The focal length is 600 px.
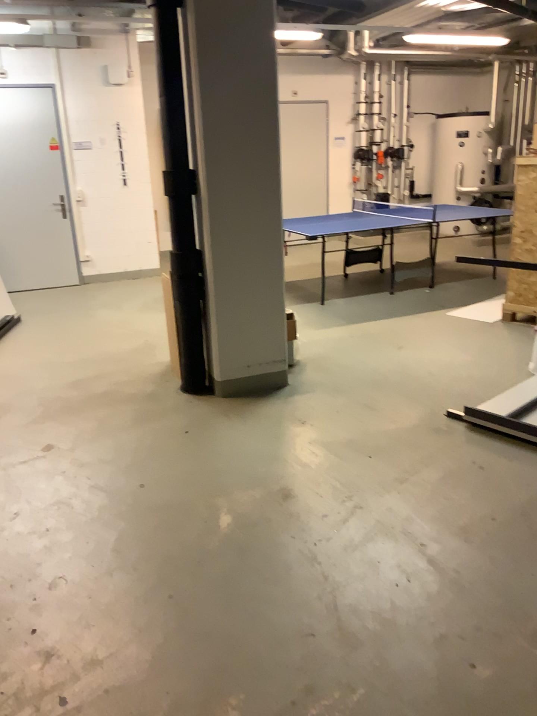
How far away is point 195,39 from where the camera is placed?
3.24m

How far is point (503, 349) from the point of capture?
4.59m

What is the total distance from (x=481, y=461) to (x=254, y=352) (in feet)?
5.11

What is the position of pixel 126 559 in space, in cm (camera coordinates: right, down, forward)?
(-56, 83, 236)

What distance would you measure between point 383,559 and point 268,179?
229 cm

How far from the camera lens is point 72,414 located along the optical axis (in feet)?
12.2

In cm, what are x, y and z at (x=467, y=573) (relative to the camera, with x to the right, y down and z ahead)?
(74, 83, 221)

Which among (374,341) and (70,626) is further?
(374,341)

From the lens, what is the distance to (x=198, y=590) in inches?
85.6

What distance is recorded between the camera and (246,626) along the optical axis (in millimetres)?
1999

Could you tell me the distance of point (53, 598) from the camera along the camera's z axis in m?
2.16

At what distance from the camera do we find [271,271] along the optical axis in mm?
3773

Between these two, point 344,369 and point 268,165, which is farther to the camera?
point 344,369

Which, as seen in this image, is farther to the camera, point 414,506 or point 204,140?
point 204,140

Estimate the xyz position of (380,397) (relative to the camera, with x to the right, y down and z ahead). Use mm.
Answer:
(722, 300, 3811)

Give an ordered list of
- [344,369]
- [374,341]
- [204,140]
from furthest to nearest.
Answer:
[374,341] → [344,369] → [204,140]

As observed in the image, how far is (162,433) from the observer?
11.2 feet

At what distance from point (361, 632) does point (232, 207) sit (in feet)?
8.09

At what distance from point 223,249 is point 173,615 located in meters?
2.21

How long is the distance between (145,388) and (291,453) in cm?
135

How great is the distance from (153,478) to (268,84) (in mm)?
2279

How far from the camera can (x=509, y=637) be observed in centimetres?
192

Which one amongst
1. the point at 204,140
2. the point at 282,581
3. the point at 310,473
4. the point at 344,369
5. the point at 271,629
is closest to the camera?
the point at 271,629
